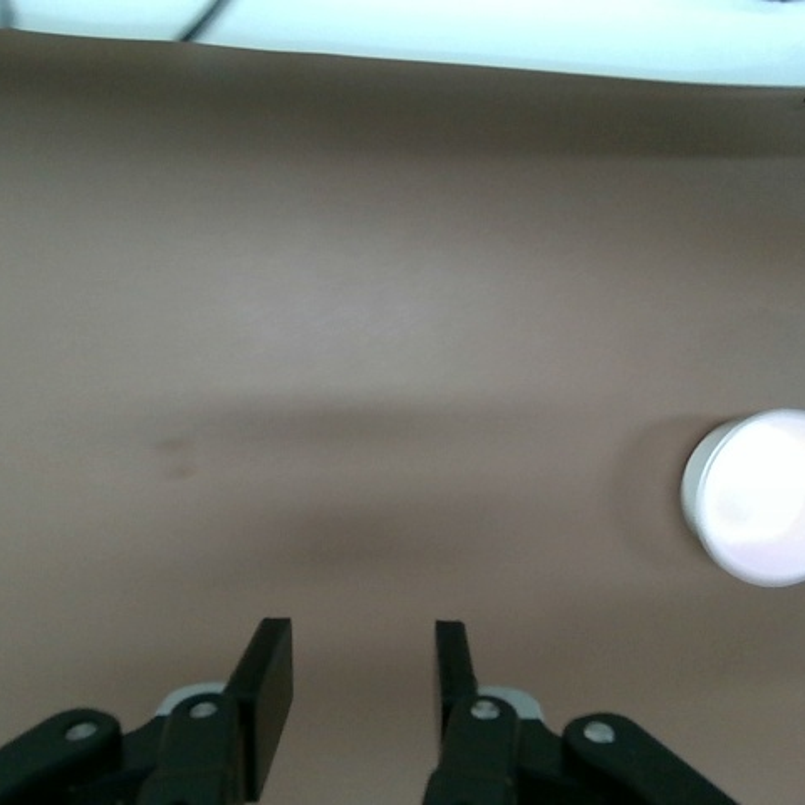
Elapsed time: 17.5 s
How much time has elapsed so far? The elapsed time is 17.5 seconds.
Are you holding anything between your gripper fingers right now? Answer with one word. No
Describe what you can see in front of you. Your two black gripper fingers reach in from the bottom, over a plain brownish surface with soft shadows. A round white object sits at the right edge, and a bright, pale strip runs along the top of the view.
How far are the tips of the gripper jaws from the spot near (773, 497), in millimeters? No need to be exact. Return JSON. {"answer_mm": 443}
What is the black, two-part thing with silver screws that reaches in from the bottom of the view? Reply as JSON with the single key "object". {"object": "gripper"}
